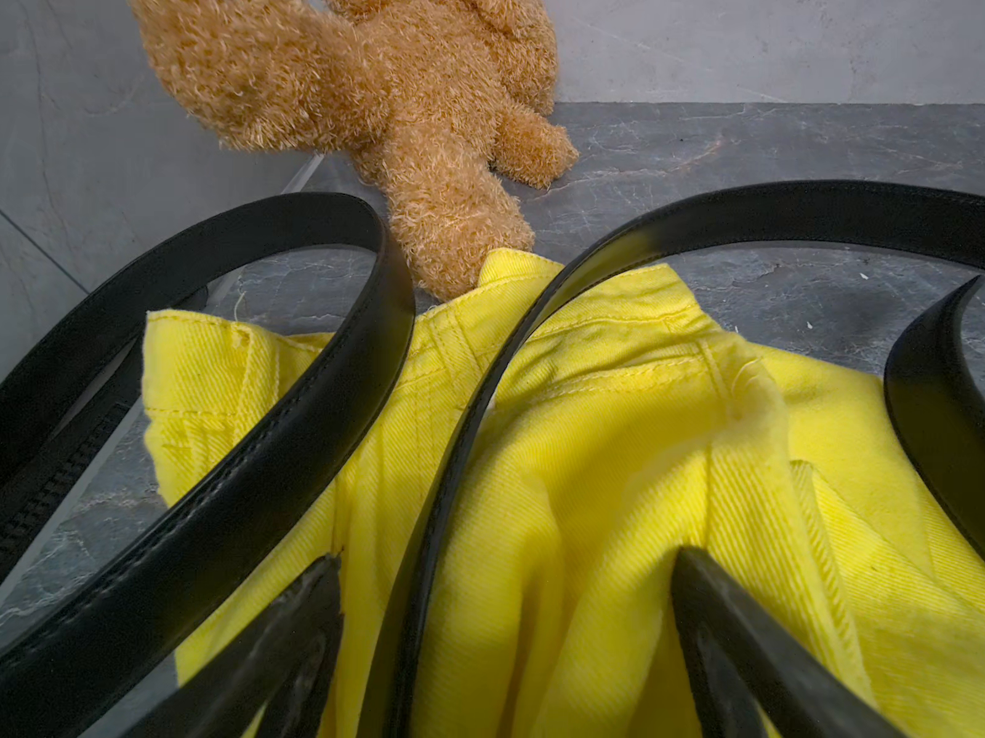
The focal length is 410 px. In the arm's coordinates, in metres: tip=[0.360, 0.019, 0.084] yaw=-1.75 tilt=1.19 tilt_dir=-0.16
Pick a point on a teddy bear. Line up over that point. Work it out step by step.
Teddy bear: at (417, 85)
Spot straight below the gripper: (519, 642)
Offset right in the image ≈ -0.055 m
Offset up in the image ≈ 0.252 m
Image right, in the arm's axes = (cos(yaw), sin(yaw)) = (cos(-1.75), sin(-1.75)) = (-0.178, -0.984)
Image up, in the arm's axes = (-sin(yaw), cos(yaw)) = (0.984, -0.178)
Move = offset right × image right + offset up × image up = -0.055 × (-0.178, -0.984) + 0.252 × (0.984, -0.178) = (0.258, 0.009) m
Goal = tip + move = (0.360, 0.019) + (0.258, 0.009) = (0.618, 0.028) m
Distance to move = √(0.258² + 0.009²) = 0.258 m
Lined up before moving (within 0.02 m)? 0.258 ≥ 0.02, so no
